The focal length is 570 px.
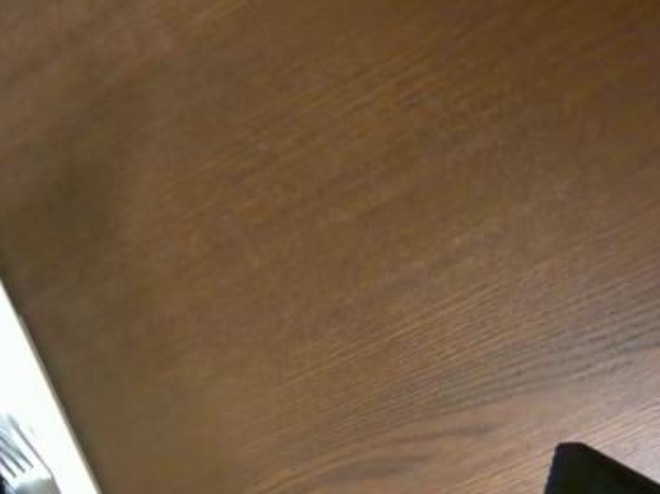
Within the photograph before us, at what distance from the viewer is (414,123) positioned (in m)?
0.320

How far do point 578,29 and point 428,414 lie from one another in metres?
0.219

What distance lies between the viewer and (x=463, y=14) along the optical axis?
0.322m

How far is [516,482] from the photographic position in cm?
30.5

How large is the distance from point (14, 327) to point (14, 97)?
15.3 cm

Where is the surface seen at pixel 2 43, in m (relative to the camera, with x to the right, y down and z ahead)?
(-0.207, -0.130, 0.342)

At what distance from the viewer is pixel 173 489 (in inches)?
12.47

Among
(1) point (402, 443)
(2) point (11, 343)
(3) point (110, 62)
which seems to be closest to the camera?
(2) point (11, 343)

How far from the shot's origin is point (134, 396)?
322 mm

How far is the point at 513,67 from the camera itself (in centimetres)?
31.8

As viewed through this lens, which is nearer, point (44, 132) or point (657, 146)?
point (657, 146)

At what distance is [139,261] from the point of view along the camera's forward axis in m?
0.326

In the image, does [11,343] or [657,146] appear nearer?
[11,343]

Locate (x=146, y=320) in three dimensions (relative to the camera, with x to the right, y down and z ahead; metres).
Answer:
(-0.107, 0.043, 0.324)

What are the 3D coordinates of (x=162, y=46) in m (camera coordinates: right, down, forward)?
(-0.100, -0.120, 0.334)

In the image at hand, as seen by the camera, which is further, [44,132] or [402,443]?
[44,132]

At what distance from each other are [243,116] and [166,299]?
0.115 metres

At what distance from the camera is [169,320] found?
323mm

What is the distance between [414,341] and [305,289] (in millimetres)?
65

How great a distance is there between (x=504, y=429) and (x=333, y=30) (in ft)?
0.775

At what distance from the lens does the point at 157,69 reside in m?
0.333

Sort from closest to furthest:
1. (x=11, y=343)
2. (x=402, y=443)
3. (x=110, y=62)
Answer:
(x=11, y=343), (x=402, y=443), (x=110, y=62)

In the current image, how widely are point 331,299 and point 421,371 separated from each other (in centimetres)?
6.1
